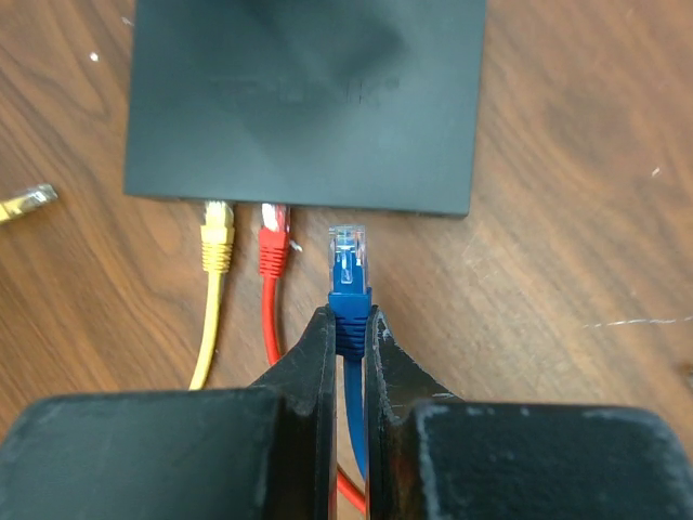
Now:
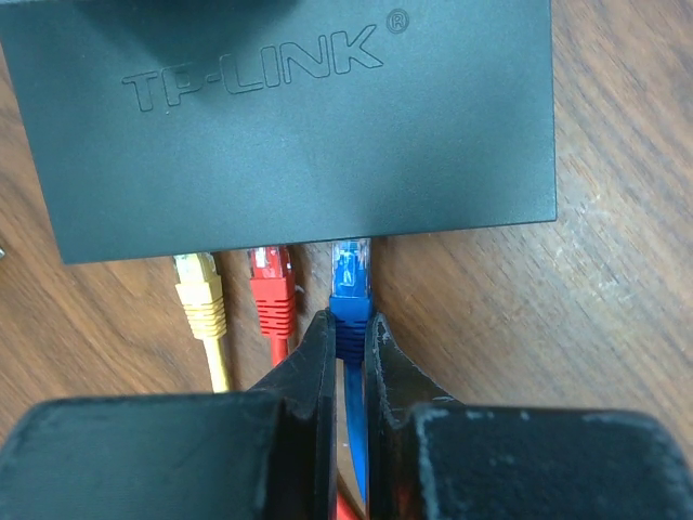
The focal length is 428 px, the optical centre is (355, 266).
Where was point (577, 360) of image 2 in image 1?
[496, 302]
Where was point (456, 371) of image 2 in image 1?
[411, 312]
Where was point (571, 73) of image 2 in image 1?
[485, 109]
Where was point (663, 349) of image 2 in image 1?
[552, 292]
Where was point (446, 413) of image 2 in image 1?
on the gripper
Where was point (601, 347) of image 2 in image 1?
[512, 291]
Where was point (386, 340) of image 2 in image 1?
on the gripper
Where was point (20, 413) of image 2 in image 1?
[38, 361]
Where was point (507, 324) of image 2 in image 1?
[447, 275]
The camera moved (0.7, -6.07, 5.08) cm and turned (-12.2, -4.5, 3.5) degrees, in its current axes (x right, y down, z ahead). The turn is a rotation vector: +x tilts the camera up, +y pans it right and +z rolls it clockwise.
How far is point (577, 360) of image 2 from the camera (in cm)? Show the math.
In image 1: (496, 302)
Lens distortion: small
With the camera's turn undone = (496, 302) rotated by (12.2, 4.5, -3.5) degrees = (535, 200)
Parallax in y = 200 - 360 = -160 px
Pixels from centre = 200 - 266 = -66 px
Depth = (focal length · move down - pixels from centre · move ahead) / parallax = (428 · (-6.07) - (-66) · 5.08) / (-160) = (-2597.96 - (-335.28)) / (-160) = -2262.68 / (-160) = 14.1 cm
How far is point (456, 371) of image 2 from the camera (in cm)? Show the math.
In image 1: (411, 312)
Lens distortion: small
With the camera's turn undone = (411, 312) rotated by (12.2, 4.5, -3.5) degrees = (446, 216)
Parallax in y = 216 - 371 = -155 px
Pixels from centre = 216 - 266 = -50 px
Depth = (focal length · move down - pixels from centre · move ahead) / parallax = (428 · (-6.07) - (-50) · 5.08) / (-155) = (-2597.96 - (-254)) / (-155) = -2343.96 / (-155) = 15.1 cm
